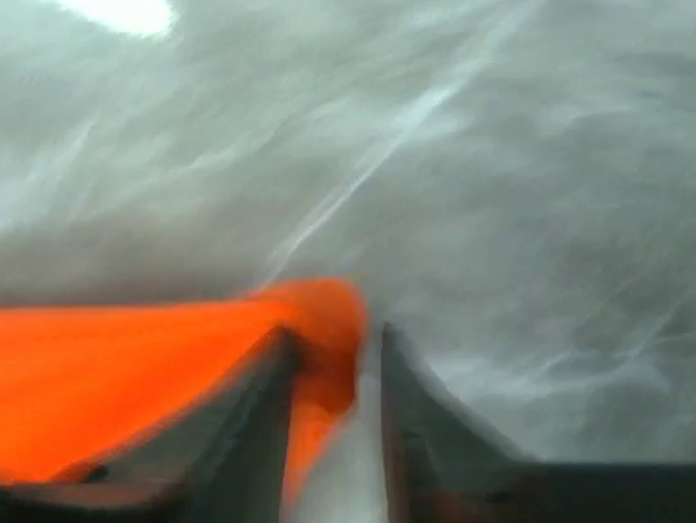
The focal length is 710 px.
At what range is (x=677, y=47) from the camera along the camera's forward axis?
22.8cm

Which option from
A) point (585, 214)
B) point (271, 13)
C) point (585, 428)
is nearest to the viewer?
point (271, 13)

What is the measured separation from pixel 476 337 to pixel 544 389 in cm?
3.4

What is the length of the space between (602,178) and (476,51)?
2.41 inches

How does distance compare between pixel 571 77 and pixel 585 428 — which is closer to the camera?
pixel 571 77

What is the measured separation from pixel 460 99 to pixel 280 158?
2.41 inches

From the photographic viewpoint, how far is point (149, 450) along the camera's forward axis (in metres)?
0.085

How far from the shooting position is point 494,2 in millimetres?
220

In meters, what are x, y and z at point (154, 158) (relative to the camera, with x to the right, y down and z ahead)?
(-0.061, -0.033, 0.224)

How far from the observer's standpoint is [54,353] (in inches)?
8.91

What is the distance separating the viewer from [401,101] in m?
0.225

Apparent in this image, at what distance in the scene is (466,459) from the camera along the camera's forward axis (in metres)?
0.080

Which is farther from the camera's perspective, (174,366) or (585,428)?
(585,428)

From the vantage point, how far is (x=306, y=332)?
23.9 cm

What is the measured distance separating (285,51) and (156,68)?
0.040 meters

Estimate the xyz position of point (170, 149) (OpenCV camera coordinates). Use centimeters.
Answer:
(-5.6, -3.5, 22.3)

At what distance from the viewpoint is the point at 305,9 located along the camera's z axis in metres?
0.216

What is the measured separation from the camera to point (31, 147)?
8.64 inches

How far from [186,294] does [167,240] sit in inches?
0.75

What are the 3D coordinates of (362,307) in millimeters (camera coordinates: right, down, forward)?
(5, 16, 242)

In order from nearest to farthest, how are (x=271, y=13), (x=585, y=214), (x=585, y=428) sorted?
(x=271, y=13), (x=585, y=214), (x=585, y=428)

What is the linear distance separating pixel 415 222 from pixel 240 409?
14.4 cm

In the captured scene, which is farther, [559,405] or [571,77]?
[559,405]
